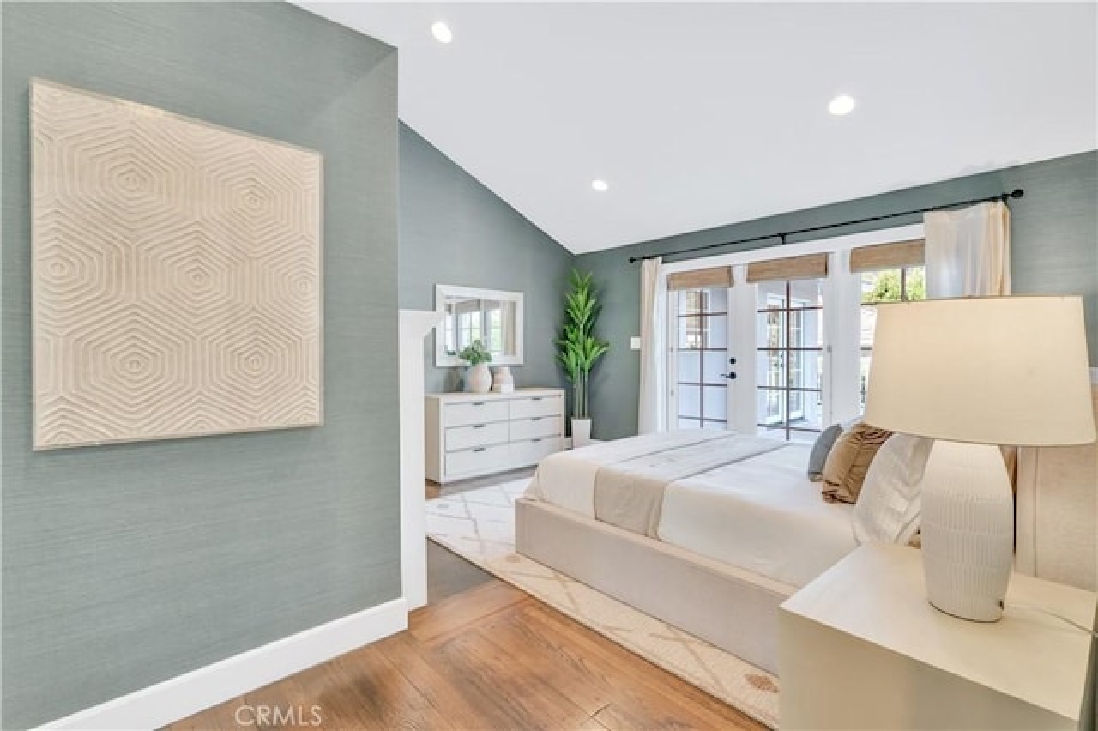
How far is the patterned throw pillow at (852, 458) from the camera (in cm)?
185.6
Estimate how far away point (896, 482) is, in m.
1.549
